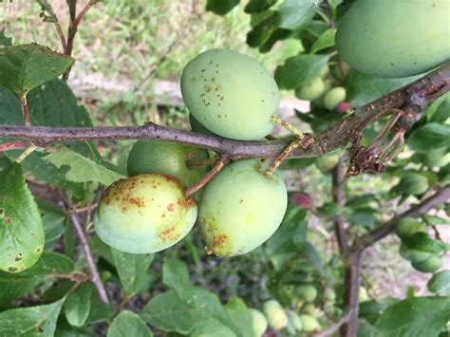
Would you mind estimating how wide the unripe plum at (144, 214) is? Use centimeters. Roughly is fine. about 3 centimetres
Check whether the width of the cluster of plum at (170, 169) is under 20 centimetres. yes
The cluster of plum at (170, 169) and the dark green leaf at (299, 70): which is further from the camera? the dark green leaf
